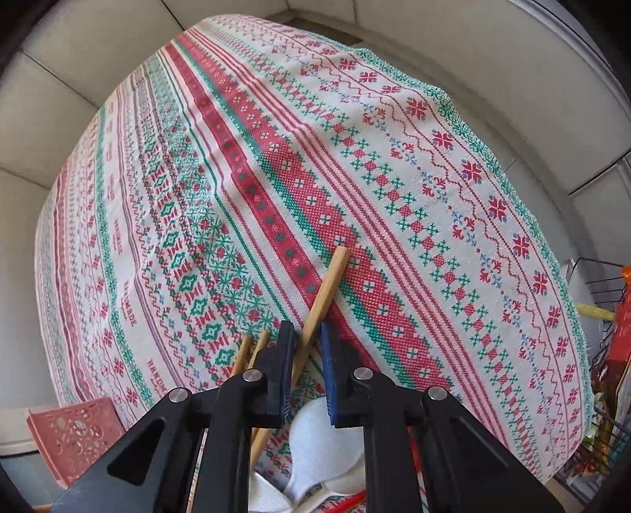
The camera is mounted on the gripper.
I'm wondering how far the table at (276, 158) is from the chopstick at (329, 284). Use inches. 3.3 in
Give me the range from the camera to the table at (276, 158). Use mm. 141 mm
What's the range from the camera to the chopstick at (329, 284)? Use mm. 125 mm
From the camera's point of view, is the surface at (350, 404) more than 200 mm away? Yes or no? No
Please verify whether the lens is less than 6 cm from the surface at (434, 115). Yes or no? No
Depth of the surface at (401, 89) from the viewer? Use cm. 13.4 cm
